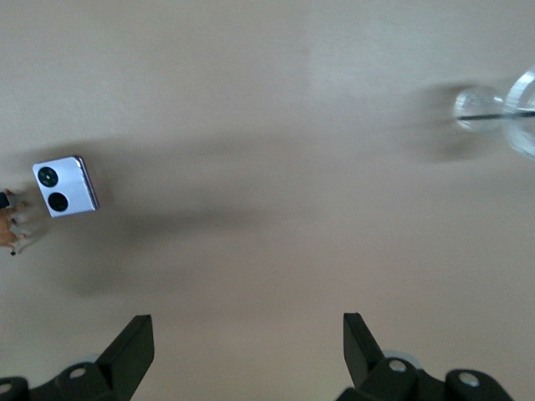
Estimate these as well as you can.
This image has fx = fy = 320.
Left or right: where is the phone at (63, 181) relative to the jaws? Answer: Left.
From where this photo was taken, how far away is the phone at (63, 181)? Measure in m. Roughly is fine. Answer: Around 0.48 m.
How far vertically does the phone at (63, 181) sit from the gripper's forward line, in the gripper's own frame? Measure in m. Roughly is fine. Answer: 0.05 m up.
